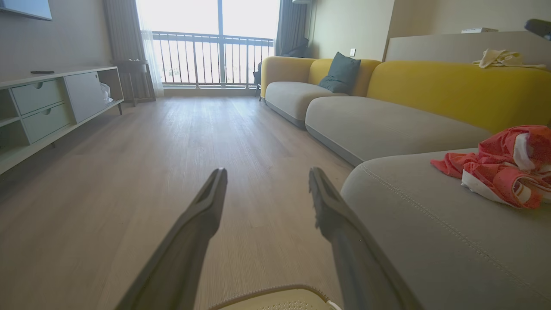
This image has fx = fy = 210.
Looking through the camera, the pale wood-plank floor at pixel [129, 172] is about 1.18 m away.
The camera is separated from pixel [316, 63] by 2.57 m.
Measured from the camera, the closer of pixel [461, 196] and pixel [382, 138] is pixel [461, 196].
